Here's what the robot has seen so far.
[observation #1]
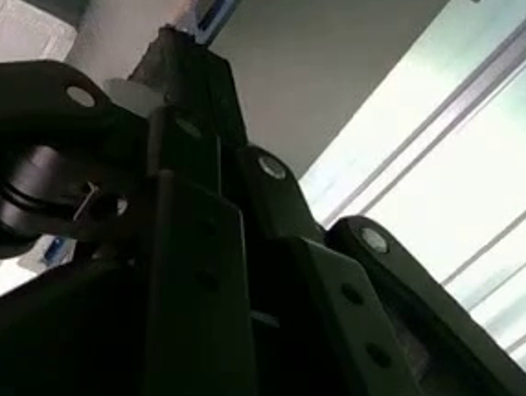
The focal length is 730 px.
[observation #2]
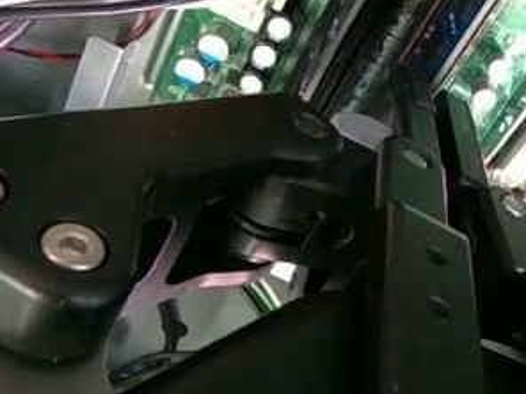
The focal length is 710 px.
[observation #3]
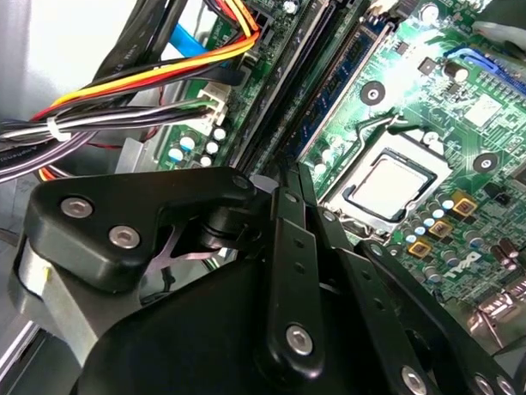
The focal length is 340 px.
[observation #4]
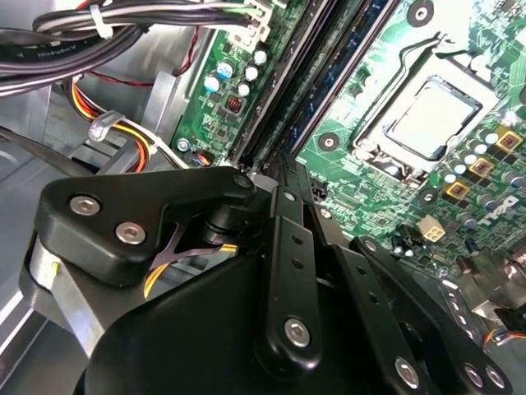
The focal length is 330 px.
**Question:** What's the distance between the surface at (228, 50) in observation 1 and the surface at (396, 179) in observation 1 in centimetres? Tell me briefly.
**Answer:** Approximately 6.5 centimeters.

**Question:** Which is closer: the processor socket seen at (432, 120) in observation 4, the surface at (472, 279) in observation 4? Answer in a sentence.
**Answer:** The processor socket seen at (432, 120) in observation 4 is closer to the camera.

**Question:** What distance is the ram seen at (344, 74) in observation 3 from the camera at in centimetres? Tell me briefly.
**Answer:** Close to 15.7 centimeters.

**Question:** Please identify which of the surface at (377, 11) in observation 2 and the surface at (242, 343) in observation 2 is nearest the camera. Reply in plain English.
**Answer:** The surface at (242, 343) in observation 2, by the look of it.

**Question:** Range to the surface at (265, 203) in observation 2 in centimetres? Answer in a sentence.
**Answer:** I'd estimate 11.3 centimeters.

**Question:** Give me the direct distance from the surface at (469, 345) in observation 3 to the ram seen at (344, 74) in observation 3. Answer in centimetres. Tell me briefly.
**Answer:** About 11.8 centimeters, straight-line.

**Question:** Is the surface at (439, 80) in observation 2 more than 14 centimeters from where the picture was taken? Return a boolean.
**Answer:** True

